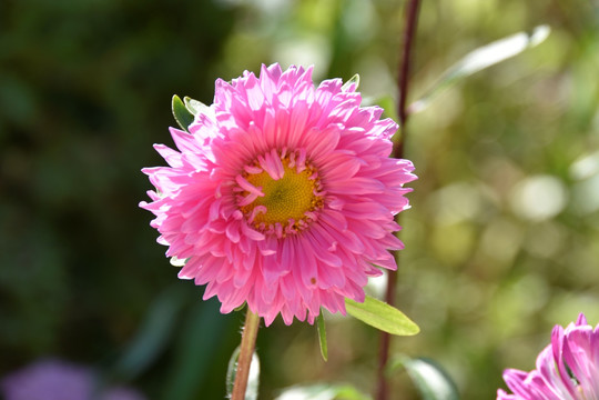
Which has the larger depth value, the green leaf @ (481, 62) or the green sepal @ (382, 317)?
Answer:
green leaf
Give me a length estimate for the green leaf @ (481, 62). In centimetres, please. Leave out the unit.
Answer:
4.7
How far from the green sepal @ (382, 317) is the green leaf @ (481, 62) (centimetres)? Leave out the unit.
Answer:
11.0
